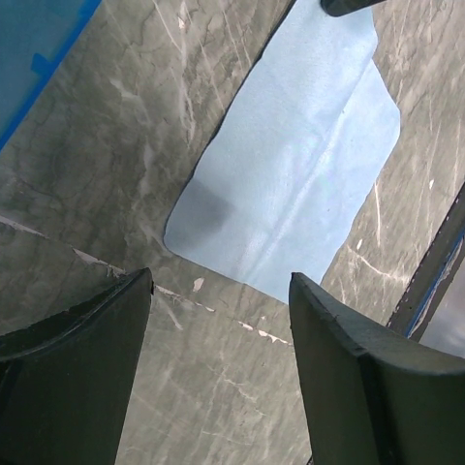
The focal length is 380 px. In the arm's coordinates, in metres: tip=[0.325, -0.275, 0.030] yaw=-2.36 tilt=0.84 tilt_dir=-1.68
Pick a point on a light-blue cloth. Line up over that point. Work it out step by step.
Light-blue cloth: at (266, 208)
Spot straight below the gripper: (186, 260)
Gap right in the picture ~ 0.047 m
Gap up in the picture ~ 0.014 m
Picture right, in the arm's axes = (cos(yaw), sin(yaw)) = (cos(-2.36), sin(-2.36)) = (-0.710, -0.704)
Picture up, in the arm's axes = (-sin(yaw), cos(yaw)) = (0.704, -0.710)
Move = gap right * picture right + gap up * picture up = 0.047 * (-0.710, -0.704) + 0.014 * (0.704, -0.710) = (-0.024, -0.043) m
Goal = tip + move = (0.325, -0.275) + (-0.024, -0.043) = (0.301, -0.318) m
Distance to move = sqrt((-0.024)**2 + (-0.043)**2) = 0.049 m
Already lined up (within 0.02 m)? 0.049 >= 0.02, so no
